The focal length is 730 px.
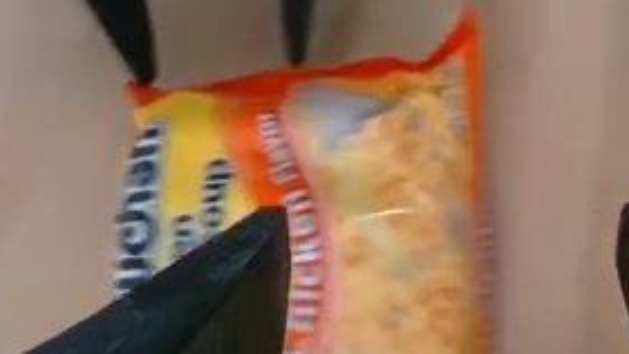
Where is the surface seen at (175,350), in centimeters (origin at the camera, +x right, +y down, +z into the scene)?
(-1.2, 1.5, 6.8)

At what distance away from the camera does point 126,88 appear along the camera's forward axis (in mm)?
258

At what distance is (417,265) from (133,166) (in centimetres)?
9.2

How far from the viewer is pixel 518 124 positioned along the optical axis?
0.225 meters

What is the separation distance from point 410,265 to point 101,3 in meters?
0.124

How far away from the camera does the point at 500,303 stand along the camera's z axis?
0.691 feet

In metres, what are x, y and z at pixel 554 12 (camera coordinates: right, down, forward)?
(0.080, -0.055, 0.234)

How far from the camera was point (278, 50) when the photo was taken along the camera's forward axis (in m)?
0.255

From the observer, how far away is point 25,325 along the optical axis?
0.806 ft

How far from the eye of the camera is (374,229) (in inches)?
7.67

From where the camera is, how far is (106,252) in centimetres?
24.7

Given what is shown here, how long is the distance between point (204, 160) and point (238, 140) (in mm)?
11

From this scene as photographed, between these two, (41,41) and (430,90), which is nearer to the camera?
(430,90)

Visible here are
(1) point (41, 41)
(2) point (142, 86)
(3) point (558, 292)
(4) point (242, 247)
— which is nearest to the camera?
(4) point (242, 247)

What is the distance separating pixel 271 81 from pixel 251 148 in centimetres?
2.5

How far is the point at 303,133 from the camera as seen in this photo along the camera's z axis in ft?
0.692

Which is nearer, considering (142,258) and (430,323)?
(430,323)

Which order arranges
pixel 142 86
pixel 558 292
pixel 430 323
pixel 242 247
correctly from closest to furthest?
pixel 242 247
pixel 430 323
pixel 558 292
pixel 142 86

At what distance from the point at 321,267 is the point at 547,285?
6.8cm

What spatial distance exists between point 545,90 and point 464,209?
58mm

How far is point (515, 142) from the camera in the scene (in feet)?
0.734

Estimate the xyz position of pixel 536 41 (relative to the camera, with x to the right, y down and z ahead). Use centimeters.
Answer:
(7.4, -4.5, 23.2)

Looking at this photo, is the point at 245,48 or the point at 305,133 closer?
the point at 305,133
